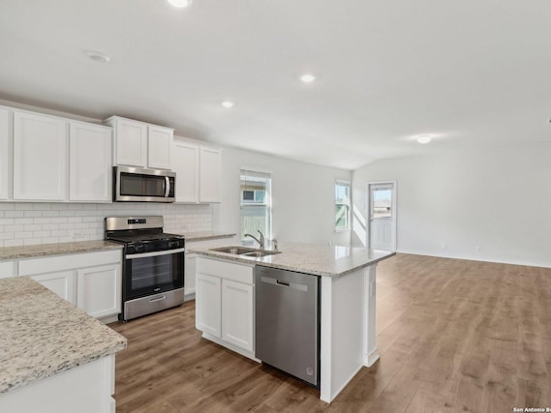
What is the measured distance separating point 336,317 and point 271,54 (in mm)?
2102

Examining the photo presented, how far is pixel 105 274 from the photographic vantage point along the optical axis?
327 centimetres

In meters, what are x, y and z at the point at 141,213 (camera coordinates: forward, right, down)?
(4.15, -1.79, 0.09)

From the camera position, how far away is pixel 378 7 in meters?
1.87

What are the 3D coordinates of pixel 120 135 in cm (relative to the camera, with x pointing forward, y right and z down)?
(359, -180, -82)

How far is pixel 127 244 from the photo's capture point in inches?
133

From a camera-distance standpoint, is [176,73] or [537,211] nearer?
[176,73]

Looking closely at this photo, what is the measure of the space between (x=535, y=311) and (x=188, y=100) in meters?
4.86

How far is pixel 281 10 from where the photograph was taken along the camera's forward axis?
1915 mm

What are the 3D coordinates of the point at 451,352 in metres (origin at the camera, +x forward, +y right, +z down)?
(2.64, 1.57, 1.30)

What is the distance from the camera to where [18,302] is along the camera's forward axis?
1.34 metres

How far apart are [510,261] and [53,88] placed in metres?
8.16

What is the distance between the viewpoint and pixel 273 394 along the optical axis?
2104 mm

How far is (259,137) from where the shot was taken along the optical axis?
5100 millimetres

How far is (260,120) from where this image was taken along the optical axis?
4.40 m

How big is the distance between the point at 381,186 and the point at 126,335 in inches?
277

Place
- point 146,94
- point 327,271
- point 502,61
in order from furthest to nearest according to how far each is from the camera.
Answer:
point 146,94 → point 502,61 → point 327,271

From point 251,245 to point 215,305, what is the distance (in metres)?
0.69

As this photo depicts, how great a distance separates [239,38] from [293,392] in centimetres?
258

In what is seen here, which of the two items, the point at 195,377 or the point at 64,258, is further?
the point at 64,258

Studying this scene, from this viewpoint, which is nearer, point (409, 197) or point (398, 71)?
point (398, 71)

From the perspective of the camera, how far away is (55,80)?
2.86m

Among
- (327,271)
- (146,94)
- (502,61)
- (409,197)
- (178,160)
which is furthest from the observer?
(409,197)
